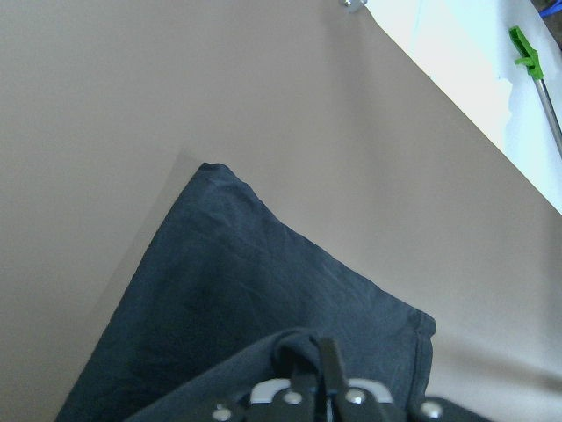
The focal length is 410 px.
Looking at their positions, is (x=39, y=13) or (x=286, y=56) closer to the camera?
(x=39, y=13)

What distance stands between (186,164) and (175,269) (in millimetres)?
87

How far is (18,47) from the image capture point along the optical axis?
27.2cm

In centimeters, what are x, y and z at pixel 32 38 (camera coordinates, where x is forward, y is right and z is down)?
(28.0, -17.1, -12.0)

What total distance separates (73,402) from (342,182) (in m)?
0.322

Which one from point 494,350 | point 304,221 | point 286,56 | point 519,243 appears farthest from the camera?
point 519,243

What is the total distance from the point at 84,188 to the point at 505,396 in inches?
24.29

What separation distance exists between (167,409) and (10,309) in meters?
0.164

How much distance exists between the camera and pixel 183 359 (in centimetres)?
29.2

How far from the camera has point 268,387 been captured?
0.119m

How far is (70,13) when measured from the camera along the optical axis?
11.88 inches

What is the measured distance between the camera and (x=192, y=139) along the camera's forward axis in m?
0.343

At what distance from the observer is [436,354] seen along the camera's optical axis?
0.499 m

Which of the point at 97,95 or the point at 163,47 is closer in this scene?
the point at 97,95

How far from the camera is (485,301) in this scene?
2.019 ft

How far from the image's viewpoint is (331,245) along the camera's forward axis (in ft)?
1.379

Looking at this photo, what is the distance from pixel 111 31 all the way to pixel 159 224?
15.7 centimetres

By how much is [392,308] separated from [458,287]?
164mm

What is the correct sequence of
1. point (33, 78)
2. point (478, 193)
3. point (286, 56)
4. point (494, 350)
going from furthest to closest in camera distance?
point (478, 193)
point (494, 350)
point (286, 56)
point (33, 78)

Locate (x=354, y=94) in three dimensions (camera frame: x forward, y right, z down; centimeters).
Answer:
(50.6, 9.0, -14.7)

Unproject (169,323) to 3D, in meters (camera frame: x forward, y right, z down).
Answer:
(0.292, -0.080, 0.079)

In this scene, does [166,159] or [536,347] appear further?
[536,347]

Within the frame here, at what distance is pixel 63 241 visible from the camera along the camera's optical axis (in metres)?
0.264
